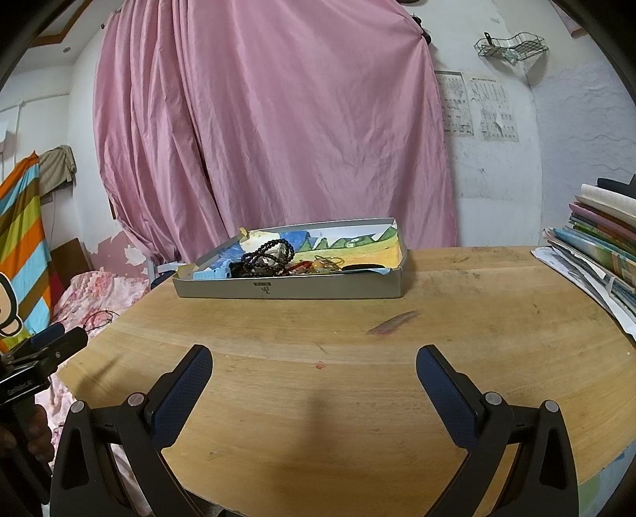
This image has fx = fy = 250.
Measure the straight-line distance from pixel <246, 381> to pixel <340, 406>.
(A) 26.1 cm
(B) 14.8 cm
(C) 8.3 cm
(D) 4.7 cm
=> C
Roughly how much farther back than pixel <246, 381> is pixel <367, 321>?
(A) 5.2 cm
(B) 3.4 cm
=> A
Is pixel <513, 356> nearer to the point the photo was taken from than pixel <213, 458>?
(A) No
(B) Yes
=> A
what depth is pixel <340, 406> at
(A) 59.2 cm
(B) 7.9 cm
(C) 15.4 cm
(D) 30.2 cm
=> C
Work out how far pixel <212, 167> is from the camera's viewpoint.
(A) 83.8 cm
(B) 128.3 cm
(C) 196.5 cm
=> A
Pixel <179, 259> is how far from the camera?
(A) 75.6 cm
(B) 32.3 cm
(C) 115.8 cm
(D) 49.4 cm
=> C
